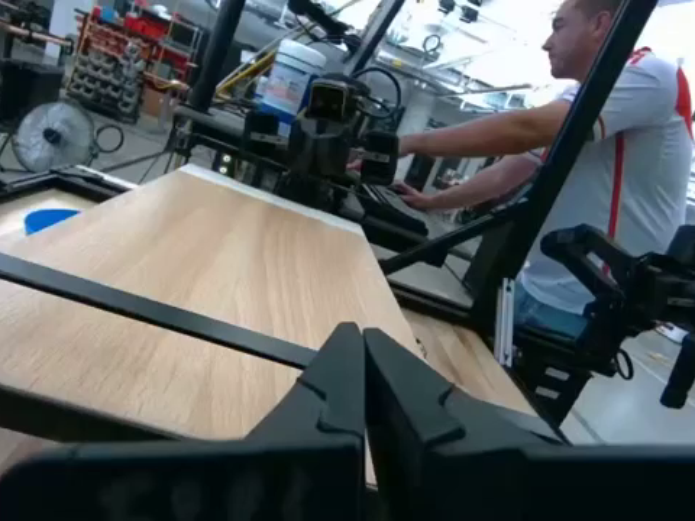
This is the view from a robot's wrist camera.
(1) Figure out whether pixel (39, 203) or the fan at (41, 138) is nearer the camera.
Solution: pixel (39, 203)
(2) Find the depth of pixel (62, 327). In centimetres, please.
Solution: about 15.5 centimetres
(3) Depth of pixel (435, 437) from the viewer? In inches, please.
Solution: about 2.4 inches
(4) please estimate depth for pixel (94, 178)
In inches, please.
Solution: about 30.1 inches
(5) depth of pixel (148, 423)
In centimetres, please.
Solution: about 13.2 centimetres
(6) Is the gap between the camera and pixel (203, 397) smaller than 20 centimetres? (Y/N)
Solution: Y
